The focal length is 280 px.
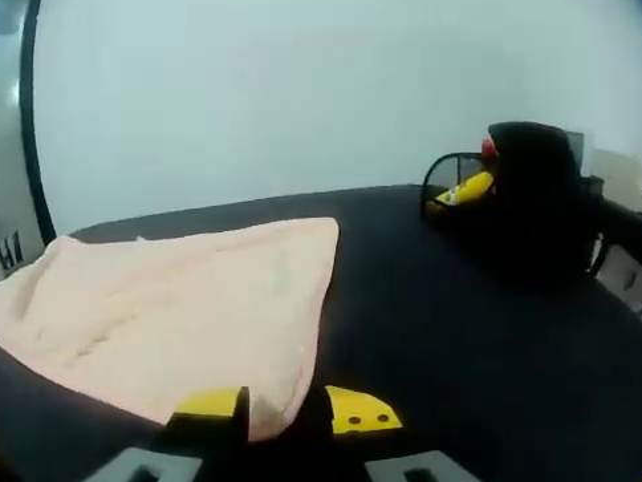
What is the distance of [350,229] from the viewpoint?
1.212 feet

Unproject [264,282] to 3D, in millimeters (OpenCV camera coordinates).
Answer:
(-50, 37, 245)

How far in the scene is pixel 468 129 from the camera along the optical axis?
571 mm

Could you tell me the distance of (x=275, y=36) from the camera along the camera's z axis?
529 millimetres

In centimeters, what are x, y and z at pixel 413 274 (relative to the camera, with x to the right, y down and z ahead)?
(8.4, 2.9, 24.4)

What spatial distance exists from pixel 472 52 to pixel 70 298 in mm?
903

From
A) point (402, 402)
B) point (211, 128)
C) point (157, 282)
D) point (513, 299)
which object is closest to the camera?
point (402, 402)

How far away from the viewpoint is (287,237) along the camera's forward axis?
34.6 centimetres

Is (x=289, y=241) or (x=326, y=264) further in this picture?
(x=289, y=241)

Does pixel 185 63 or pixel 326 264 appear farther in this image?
pixel 185 63

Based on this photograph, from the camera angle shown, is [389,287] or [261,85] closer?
[389,287]

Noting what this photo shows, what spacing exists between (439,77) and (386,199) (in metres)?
0.35

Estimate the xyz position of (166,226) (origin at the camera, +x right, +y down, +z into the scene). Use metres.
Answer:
(-0.326, -0.035, 0.530)

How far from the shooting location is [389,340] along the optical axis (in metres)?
0.17

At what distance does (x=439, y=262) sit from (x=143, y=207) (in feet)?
2.59

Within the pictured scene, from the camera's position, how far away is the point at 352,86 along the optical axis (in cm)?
56.7

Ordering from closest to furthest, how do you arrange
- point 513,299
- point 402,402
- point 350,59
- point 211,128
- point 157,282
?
point 402,402 → point 513,299 → point 157,282 → point 350,59 → point 211,128

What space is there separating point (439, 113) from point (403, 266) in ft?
1.61

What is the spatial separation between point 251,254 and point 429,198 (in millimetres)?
249

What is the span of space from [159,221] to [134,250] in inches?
9.91

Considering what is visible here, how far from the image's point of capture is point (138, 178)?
26.60 inches

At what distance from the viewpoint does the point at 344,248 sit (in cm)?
31.1

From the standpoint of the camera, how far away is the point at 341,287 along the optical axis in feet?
0.78
